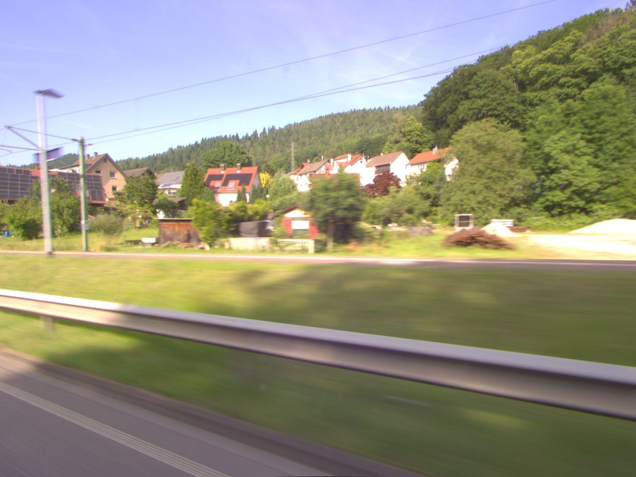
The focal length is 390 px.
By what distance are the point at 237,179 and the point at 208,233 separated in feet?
175

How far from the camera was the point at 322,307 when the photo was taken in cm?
572

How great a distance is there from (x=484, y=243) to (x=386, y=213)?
14.1 meters

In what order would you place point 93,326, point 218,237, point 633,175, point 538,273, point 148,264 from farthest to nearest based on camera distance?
point 633,175
point 218,237
point 148,264
point 93,326
point 538,273

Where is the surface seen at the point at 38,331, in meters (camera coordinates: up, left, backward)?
(-1.32, 4.11, -5.76)

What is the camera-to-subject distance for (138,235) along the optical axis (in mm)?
45313

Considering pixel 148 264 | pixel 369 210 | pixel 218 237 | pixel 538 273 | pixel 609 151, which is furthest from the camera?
pixel 609 151

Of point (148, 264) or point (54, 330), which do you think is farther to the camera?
point (148, 264)

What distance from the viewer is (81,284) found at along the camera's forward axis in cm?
849

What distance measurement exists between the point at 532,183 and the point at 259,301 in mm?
62470

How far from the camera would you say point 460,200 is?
2294 inches

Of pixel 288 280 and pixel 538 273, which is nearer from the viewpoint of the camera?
pixel 538 273

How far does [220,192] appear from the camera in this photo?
78774mm

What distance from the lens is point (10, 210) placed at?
4457cm

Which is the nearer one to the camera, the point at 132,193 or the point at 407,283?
the point at 407,283

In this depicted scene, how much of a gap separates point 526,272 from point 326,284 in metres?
3.05

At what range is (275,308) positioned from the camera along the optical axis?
18.7ft

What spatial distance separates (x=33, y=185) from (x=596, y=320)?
69.4m

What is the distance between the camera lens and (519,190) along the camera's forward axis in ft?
194

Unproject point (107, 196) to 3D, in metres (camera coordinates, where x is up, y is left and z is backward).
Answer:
(7.16, 37.44, -70.00)

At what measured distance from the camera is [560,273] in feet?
18.7

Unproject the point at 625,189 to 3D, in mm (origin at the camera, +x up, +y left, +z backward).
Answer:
(6714, -43410, -54962)

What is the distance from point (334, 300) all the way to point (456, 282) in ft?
5.94
